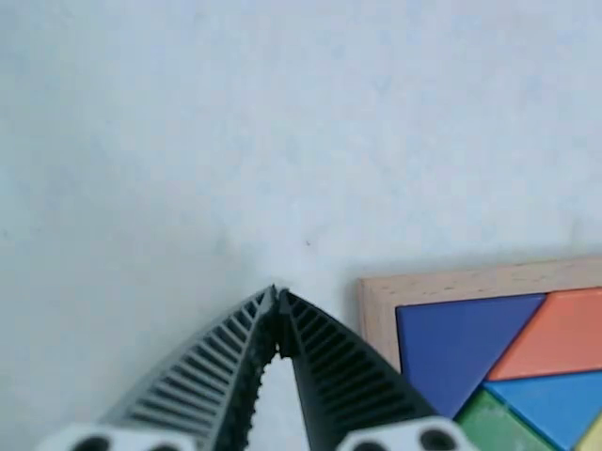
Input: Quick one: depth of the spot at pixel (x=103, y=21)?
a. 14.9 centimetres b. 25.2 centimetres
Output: a
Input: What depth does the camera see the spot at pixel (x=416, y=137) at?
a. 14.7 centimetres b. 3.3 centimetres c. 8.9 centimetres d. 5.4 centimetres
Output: a
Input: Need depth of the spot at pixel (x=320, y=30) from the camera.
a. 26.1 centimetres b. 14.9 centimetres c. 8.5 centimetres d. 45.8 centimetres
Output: b
